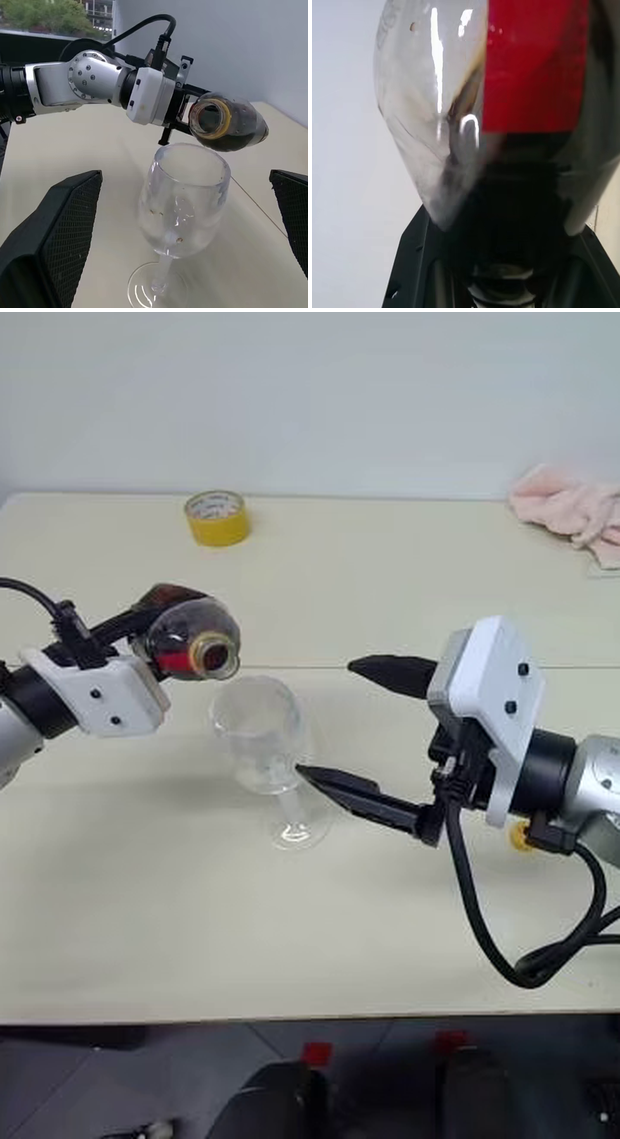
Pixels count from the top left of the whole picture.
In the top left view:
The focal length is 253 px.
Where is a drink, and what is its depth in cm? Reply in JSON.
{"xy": [231, 141], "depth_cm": 21.4}
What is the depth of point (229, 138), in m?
0.211
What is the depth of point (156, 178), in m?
0.189
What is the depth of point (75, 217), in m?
0.075
